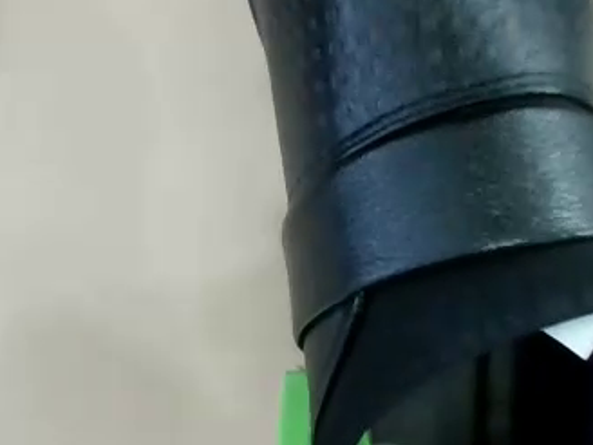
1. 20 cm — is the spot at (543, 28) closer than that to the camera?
Yep
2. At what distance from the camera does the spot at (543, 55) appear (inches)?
I'd say 4.0 in.
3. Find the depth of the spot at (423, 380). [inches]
It's about 3.8 in away.
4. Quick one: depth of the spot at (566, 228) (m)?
It's roughly 0.092 m from the lens.
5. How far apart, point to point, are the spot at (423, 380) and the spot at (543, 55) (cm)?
It's about 5.7 cm.
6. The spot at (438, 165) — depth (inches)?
The camera is 3.9 in from the spot at (438, 165).
